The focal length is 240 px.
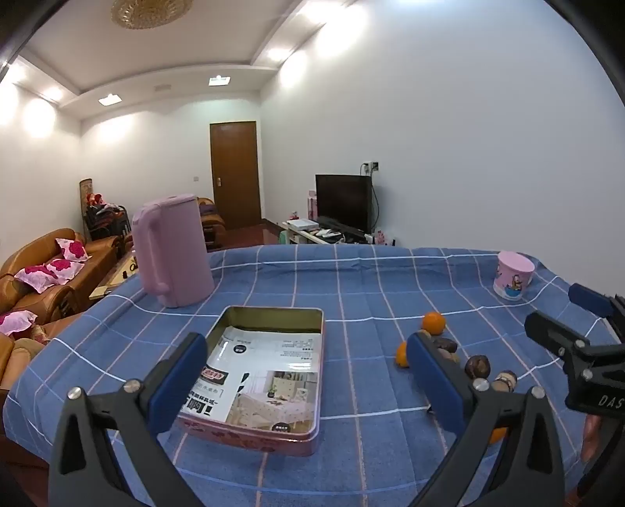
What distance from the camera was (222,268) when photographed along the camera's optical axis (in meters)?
0.55

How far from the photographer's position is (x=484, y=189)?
94.6cm

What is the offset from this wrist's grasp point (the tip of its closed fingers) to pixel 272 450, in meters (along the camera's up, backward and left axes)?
(-0.138, -0.043, 0.031)

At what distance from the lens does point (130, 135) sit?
9.503 ft

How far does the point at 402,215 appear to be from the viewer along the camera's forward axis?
1563 mm

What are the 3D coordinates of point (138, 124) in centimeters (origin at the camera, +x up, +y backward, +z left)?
(252.3, -289.8, 297.3)

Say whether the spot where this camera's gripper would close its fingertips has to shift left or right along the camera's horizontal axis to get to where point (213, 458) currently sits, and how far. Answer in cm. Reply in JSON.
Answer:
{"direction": "left", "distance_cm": 9.0}

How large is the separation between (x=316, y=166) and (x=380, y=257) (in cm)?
226.0

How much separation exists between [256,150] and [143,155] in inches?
84.72

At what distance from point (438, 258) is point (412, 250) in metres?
0.07

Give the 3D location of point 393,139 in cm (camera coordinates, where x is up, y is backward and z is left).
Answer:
(91.2, -144.6, -62.7)

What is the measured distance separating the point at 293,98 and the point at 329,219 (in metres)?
1.89

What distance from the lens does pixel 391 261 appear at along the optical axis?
51.1 centimetres

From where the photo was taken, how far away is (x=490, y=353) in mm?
263

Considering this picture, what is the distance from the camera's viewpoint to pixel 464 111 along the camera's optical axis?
0.89 metres

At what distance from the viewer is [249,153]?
4089 mm

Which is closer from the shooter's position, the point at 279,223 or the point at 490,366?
the point at 490,366

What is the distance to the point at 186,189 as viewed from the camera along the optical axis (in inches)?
146.83

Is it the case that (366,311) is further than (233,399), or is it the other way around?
(366,311)

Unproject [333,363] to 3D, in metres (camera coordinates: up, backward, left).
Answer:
(-0.128, -0.298, -0.037)

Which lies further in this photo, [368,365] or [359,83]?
[359,83]

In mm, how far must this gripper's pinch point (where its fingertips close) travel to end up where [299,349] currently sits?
212

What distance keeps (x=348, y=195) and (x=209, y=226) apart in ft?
7.01

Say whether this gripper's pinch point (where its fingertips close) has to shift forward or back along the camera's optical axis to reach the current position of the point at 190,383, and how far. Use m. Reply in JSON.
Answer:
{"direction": "back", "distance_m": 0.046}

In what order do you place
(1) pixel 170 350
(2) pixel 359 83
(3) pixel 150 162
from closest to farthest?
(1) pixel 170 350
(2) pixel 359 83
(3) pixel 150 162

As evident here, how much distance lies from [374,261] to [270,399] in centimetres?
37.2

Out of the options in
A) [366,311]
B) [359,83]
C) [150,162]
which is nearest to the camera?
[366,311]
